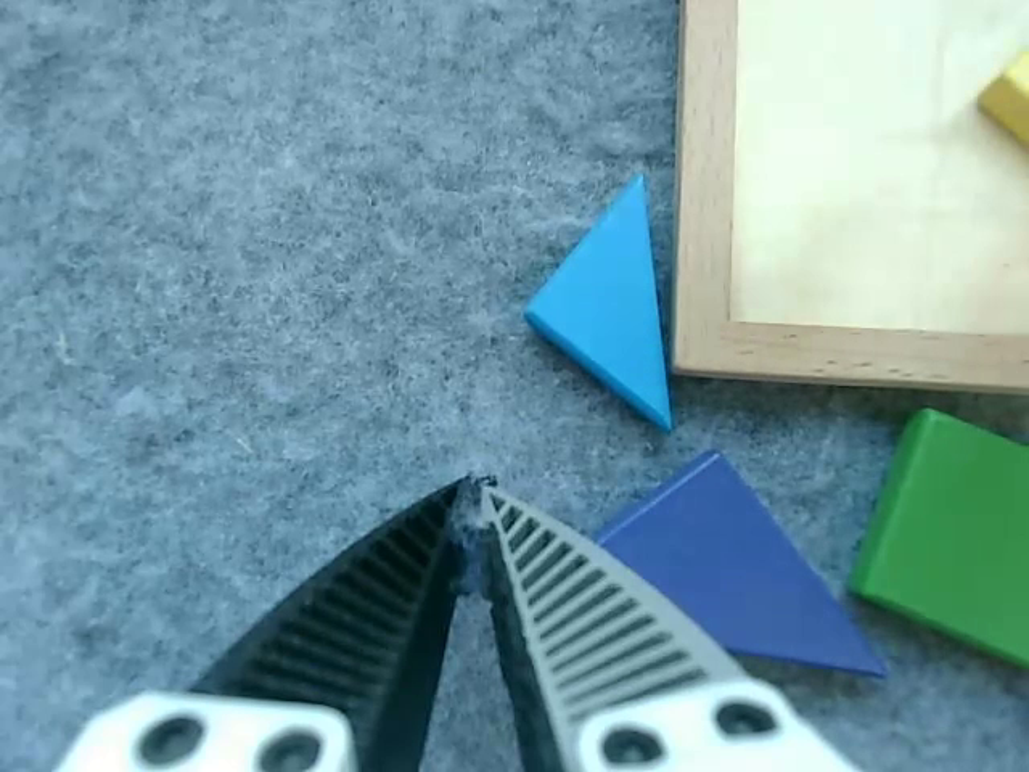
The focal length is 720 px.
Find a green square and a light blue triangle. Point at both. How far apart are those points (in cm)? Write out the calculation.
Green square: pixel (951, 531), depth ≈ 11.9 cm
Light blue triangle: pixel (611, 314), depth ≈ 12.7 cm
Difference in the image plane ≈ 6.5 cm
Depth difference = 12.7 - 11.9 = 0.8 cm
Straight-line distance = √(difference in the image plane² + depth difference²) = √(6.5² + 0.8²) = 6.5 cm
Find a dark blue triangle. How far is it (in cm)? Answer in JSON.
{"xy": [730, 563], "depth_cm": 11.9}
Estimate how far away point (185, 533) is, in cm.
13.6
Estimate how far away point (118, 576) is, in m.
0.14
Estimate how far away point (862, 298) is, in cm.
13.1
